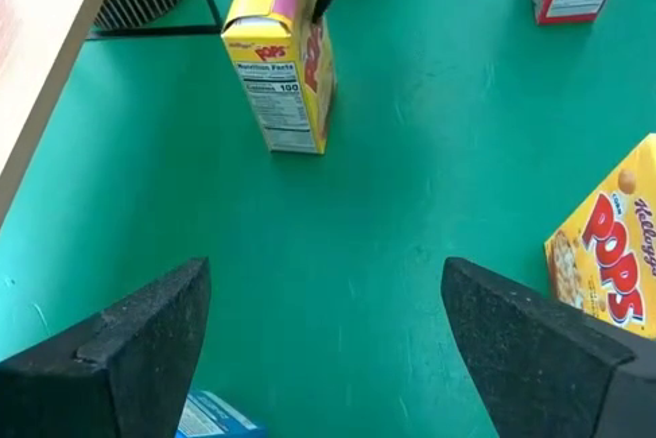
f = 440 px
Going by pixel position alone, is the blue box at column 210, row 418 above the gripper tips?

no

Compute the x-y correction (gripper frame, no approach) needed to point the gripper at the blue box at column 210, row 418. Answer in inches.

1.8 to the left / 4.0 down

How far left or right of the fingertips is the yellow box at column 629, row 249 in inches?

5.2 to the right

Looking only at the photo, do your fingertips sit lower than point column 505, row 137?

yes

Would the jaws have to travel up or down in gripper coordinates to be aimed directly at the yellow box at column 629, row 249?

down

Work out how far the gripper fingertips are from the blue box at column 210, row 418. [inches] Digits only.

4.8

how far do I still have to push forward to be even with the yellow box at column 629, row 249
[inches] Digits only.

2.6

